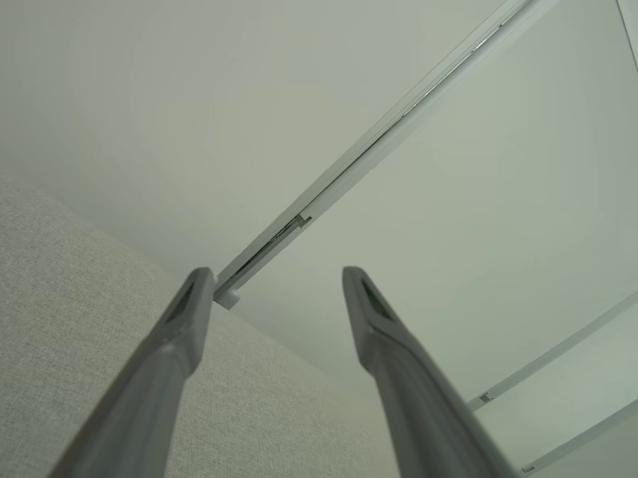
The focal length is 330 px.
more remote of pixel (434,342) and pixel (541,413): pixel (541,413)
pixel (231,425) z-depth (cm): 29.2
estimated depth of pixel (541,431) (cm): 128.8
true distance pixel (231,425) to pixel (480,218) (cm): 79.5
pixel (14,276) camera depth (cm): 22.4
